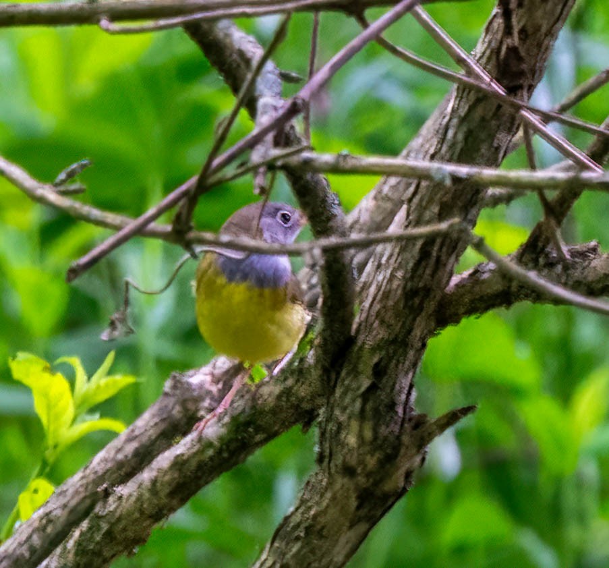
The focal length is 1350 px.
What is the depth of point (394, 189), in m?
0.690
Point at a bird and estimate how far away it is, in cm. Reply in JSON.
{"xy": [251, 293], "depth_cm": 59.6}
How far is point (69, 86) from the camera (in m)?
0.876
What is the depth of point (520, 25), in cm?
44.6
